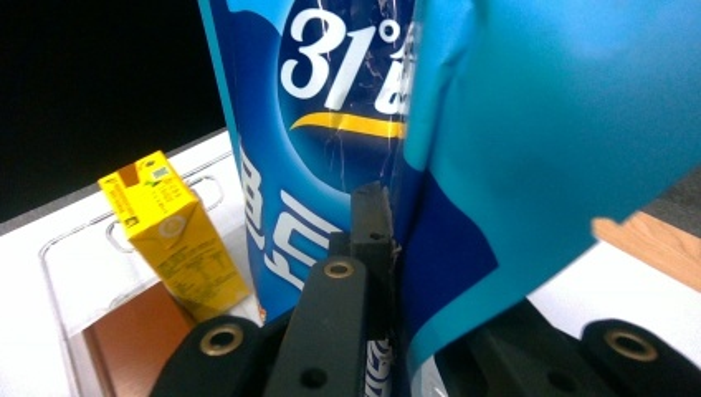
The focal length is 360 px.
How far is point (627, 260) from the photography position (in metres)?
0.279

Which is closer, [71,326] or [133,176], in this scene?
[133,176]

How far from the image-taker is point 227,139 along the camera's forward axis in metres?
0.438

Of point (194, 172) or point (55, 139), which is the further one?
point (55, 139)

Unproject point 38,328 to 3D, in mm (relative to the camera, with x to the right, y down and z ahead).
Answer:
(-240, 101, 276)

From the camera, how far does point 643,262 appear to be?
27.8cm

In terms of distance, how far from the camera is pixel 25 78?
0.846m

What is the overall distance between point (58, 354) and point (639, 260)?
0.444m

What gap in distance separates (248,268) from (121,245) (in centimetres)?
9.4

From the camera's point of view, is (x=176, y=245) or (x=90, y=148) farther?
(x=90, y=148)

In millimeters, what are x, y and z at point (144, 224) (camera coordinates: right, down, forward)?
(-109, 14, 189)

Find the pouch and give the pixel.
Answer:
(348,124)

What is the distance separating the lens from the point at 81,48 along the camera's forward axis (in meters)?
0.861

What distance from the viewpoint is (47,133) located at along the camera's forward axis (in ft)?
3.065

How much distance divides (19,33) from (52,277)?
35.57 inches

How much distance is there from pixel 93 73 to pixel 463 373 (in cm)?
112.1

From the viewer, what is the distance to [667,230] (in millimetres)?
319

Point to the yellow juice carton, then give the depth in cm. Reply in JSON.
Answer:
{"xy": [171, 227], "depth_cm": 19.8}

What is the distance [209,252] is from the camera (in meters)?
0.227
